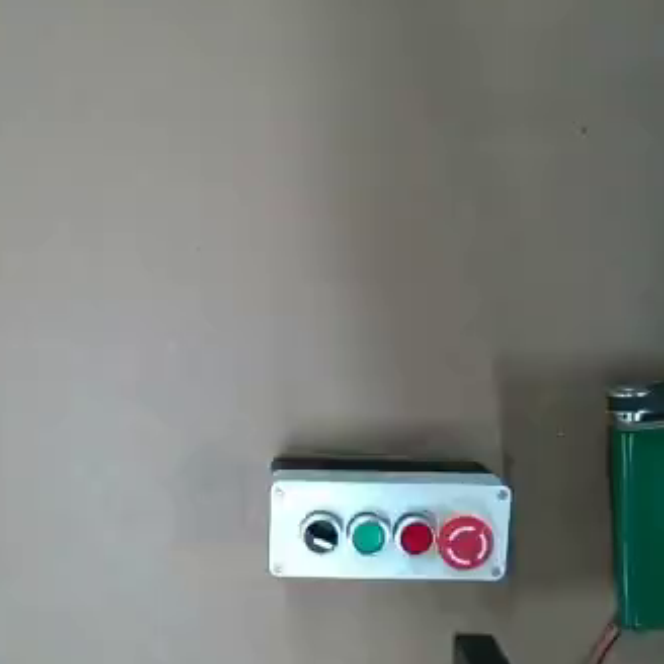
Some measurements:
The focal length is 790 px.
* **estimated depth of the red button seen at <464, 537>:** 540mm
* **the red button seen at <464, 537> width estimate:** 36mm
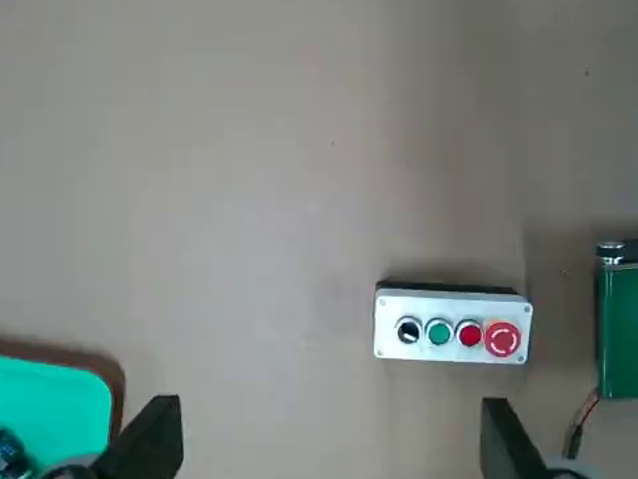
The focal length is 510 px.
* **estimated depth of the green button seen at <440, 332>:** 546mm
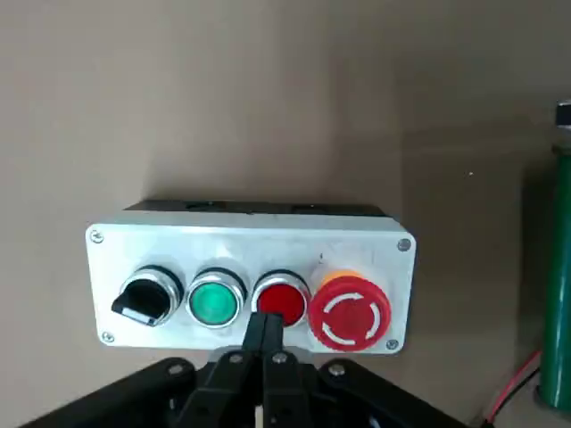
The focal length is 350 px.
* **estimated depth of the green button seen at <212, 302>:** 170mm
